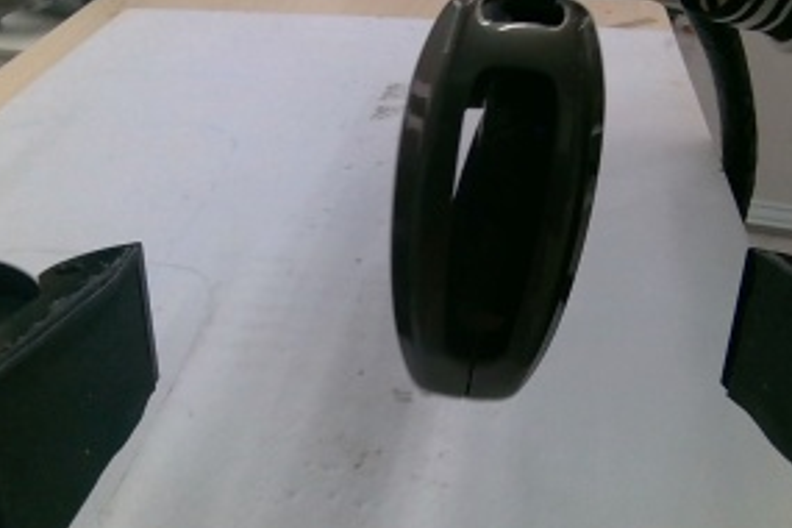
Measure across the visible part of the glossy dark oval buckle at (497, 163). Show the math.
Physical size ≈ 7.6 cm
Edges: (475, 395), (512, 21)
Size in the image = sqrt((512 - 475)^2 + (395 - 21)^2) = 376 px
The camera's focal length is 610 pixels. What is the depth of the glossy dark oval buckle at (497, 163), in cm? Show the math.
Distance from the camera = focal length * physical size / size in the image = 610 * 7.6 / 376 = 12.3 cm
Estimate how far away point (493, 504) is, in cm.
22.0
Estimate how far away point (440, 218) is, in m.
0.12
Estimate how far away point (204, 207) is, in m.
0.35
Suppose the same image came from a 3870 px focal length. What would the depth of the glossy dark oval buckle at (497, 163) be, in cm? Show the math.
Distance from the camera = focal length * physical size / size in the image = 3870 * 7.6 / 376 = 78.2 cm
